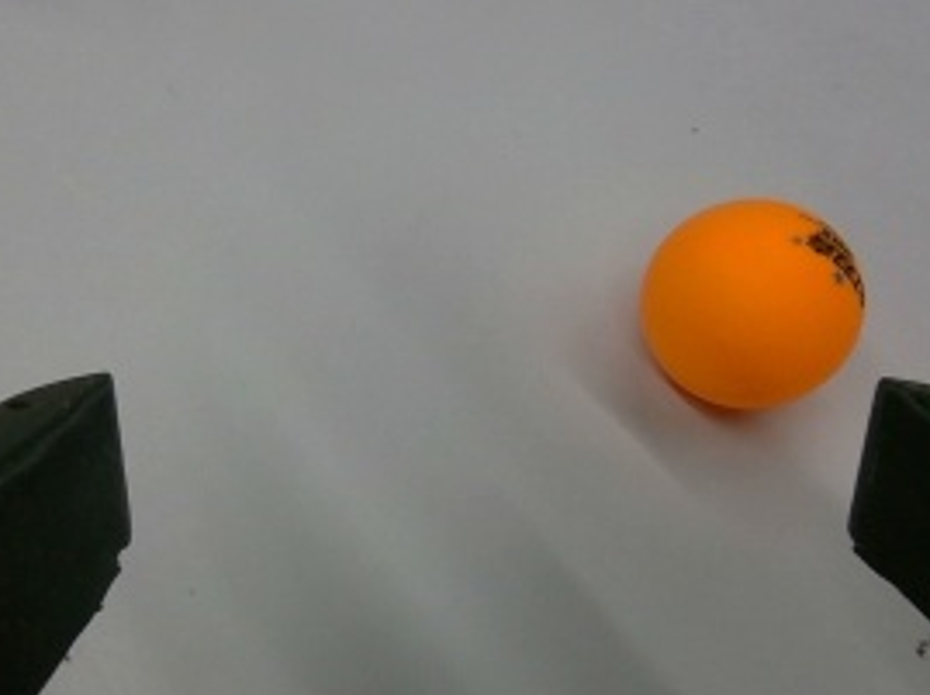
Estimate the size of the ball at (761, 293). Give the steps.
True span ~ 3.9 cm
Edges: (671, 384), (828, 228)
Span in the image = sqrt((828 - 671)**2 + (384 - 228)**2) = 221 px
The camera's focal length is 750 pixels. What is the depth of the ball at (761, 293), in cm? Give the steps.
Depth = focal length * true span / span in the image = 750 * 3.9 / 221 = 13.2 cm
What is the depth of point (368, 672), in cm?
12.7
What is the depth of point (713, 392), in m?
0.140
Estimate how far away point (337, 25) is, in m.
0.211
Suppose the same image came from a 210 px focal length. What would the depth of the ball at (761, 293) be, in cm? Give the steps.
Depth = focal length * true span / span in the image = 210 * 3.9 / 221 = 3.7 cm
